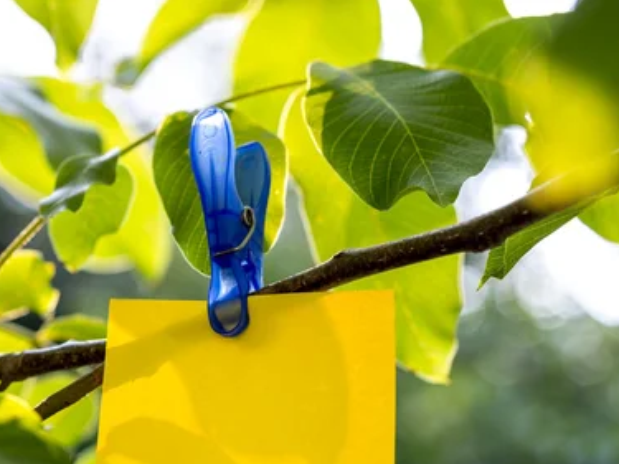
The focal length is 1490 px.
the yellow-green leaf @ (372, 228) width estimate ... 49 millimetres.
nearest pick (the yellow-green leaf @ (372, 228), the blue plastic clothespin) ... The blue plastic clothespin.
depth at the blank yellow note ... 451 millimetres.
